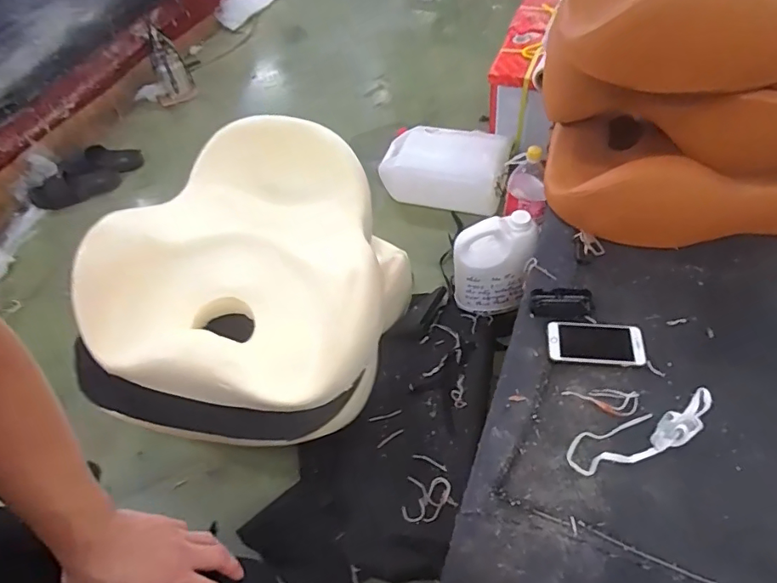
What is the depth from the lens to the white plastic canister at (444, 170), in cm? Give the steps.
Opposite edges: (382, 158), (502, 177)
Actual size across the view ≈ 36.5 cm
Size in pixels = √((502 - 382)² + (177 - 158)²) = 121 px
Focal length ≈ 520 px
Depth = focal length · actual size / size in pixels = 520 · 36.5 / 121 = 156.9 cm
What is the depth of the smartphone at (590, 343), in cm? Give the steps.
Opposite edges: (547, 340), (644, 347)
Actual size across the view ≈ 16.6 cm
Size in pixels = √((644 - 547)² + (347 - 340)²) = 97 px
Depth = focal length · actual size / size in pixels = 520 · 16.6 / 97 = 89.0 cm
